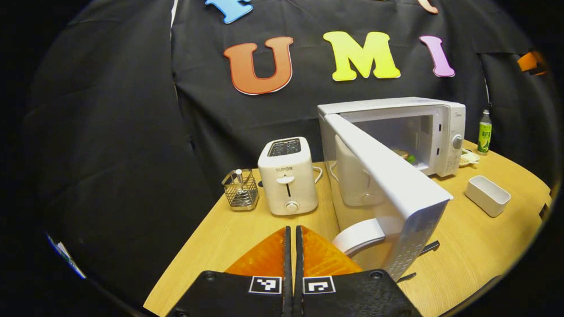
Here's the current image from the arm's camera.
| distance from camera to the surface at x=339, y=77 | 675 millimeters |
| distance from camera to the microwave door seen at x=385, y=181 | 103 millimeters |
| closer to camera (the surface at x=193, y=52 vs the surface at x=400, y=255) | the surface at x=400, y=255 |
| distance camera to the surface at x=377, y=39 | 592 millimeters |
| real distance the microwave door seen at x=385, y=181 to the surface at x=400, y=255 | 63 millimeters |
| true distance the surface at x=339, y=77 to the surface at x=377, y=39 | 326 millimeters |
| 3D dist the surface at x=192, y=197 to the surface at x=193, y=52 | 735 millimeters |
